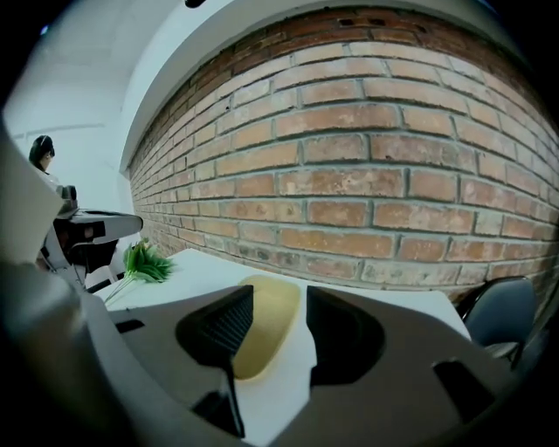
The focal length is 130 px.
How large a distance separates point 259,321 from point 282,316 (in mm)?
39

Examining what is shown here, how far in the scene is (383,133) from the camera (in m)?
0.158

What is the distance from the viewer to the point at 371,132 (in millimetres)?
167

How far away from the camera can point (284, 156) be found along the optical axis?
243mm

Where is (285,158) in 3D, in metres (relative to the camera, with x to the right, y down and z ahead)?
(0.012, -0.123, 0.243)

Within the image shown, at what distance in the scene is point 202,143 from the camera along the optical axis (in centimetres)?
33.6

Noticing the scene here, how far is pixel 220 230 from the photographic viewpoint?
1.236 feet

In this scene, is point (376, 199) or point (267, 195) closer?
point (376, 199)

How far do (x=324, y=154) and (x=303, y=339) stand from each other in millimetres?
302

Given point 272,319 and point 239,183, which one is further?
point 239,183

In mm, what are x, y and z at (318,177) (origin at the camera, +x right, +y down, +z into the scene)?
(71, -79, 226)

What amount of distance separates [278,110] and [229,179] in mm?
197

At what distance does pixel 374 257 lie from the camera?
0.695ft

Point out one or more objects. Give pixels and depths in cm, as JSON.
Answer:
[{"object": "container", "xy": [263, 327], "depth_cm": 17.6}]

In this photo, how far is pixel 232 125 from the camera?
27.5 cm

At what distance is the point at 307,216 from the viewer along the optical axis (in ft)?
0.828

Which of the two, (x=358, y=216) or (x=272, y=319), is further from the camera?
(x=358, y=216)

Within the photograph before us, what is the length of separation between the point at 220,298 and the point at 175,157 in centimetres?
60.7
